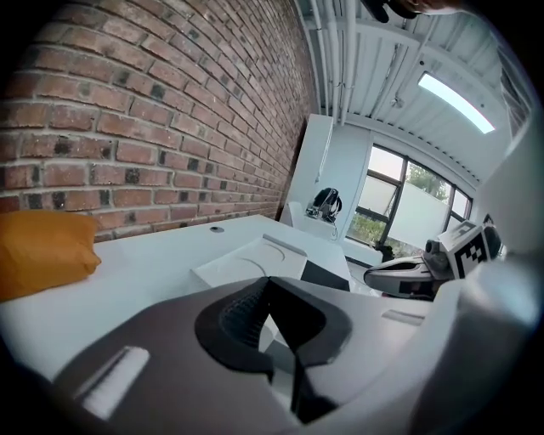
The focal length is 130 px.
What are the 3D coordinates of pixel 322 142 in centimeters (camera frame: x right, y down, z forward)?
(57.0, -78.2, 119.9)

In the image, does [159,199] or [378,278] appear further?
[159,199]

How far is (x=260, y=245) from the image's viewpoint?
0.317 meters

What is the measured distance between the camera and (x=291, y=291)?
73 millimetres

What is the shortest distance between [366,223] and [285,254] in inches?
114.92

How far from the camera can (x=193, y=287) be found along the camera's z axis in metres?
0.158

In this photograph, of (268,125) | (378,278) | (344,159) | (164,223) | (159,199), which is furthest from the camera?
(344,159)

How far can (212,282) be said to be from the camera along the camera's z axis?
0.151 meters

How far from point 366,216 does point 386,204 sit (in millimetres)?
528

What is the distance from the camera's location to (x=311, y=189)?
4.307 ft

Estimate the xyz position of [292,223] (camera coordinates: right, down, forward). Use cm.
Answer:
(16.8, 5.9, 89.3)

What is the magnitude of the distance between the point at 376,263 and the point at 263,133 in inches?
123.08

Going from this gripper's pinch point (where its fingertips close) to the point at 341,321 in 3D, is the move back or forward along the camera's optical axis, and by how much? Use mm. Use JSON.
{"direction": "back", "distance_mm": 67}

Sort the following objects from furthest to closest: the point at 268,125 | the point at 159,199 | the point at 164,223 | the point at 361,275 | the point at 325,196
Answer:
1. the point at 361,275
2. the point at 325,196
3. the point at 268,125
4. the point at 164,223
5. the point at 159,199

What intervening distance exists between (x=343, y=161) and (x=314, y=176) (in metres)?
1.467

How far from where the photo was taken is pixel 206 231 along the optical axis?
1.498 feet

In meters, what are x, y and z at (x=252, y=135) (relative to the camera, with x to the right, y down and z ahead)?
(-0.090, -0.425, 0.613)

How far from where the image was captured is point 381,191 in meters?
2.191

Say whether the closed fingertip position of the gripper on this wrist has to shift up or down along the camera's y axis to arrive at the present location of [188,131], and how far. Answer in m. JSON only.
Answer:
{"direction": "up", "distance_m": 0.322}

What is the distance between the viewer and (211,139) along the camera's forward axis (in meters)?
0.417

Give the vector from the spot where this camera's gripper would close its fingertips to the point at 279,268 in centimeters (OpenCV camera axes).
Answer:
(1.2, 5.1, 13.2)

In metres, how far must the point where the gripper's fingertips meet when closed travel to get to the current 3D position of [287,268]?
0.152

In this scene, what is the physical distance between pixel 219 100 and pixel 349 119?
9.224 ft

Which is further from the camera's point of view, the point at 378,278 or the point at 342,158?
the point at 342,158

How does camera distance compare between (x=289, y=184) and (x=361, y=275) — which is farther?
(x=361, y=275)

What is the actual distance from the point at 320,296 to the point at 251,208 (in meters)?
0.858

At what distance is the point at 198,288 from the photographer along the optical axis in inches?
6.03
